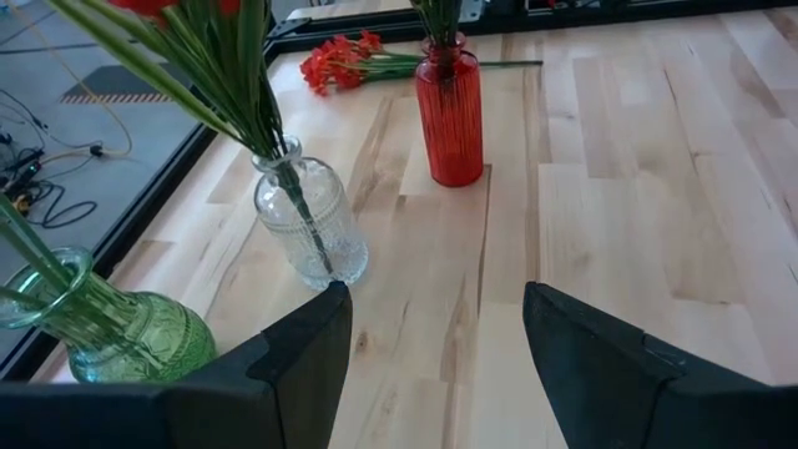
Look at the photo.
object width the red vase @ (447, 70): 5.0 centimetres
